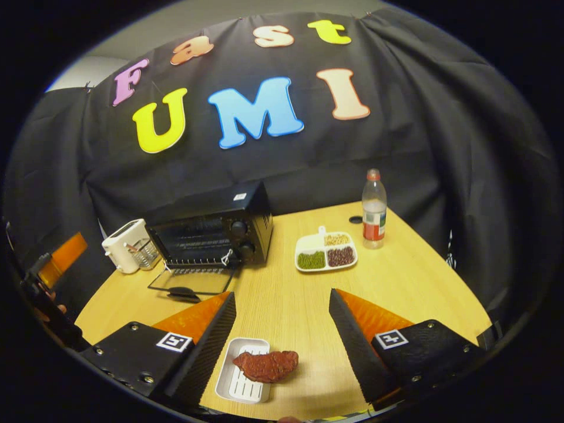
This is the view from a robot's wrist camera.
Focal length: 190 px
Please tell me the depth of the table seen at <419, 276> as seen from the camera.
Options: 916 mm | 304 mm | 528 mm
304 mm
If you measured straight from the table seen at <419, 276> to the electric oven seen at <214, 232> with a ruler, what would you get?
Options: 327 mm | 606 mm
606 mm
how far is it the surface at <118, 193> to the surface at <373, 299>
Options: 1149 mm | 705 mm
1149 mm
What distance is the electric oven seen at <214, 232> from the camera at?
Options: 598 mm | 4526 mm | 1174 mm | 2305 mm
598 mm
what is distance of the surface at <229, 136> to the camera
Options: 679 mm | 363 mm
679 mm
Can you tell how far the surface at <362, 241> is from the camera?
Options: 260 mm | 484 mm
484 mm
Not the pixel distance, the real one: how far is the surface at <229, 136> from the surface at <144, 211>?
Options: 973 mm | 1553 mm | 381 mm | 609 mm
609 mm
